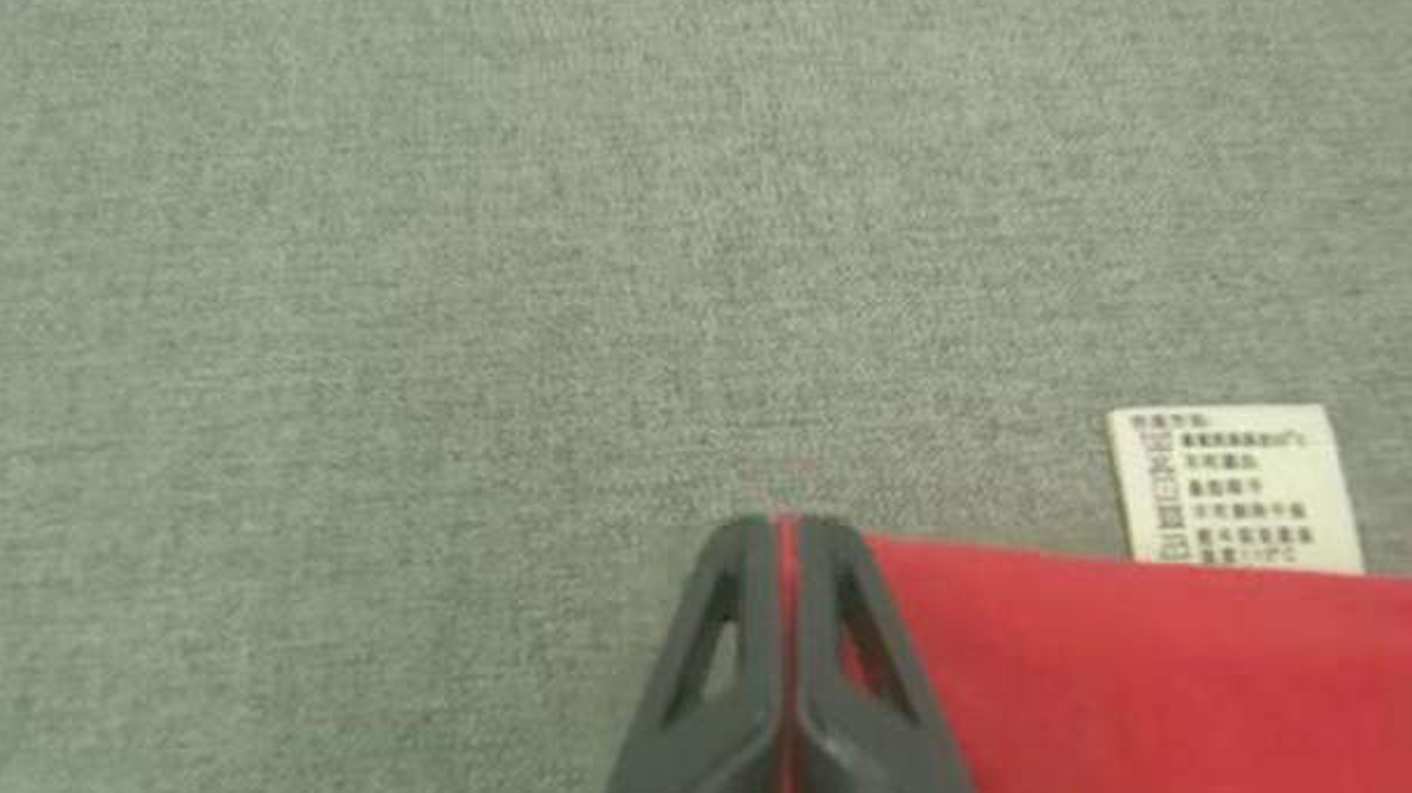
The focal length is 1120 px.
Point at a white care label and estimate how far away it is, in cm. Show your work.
Pixel: (1231, 487)
Edges: (1117, 489), (1348, 489)
Size in the image = 1348 − 1117 = 231 px
True size ≈ 2.7 cm
Distance = focal length × true size ÷ size in the image = 1120 × 2.7 ÷ 231 = 13.1 cm
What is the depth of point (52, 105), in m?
0.142
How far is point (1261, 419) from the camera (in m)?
0.129
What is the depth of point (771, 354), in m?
0.129
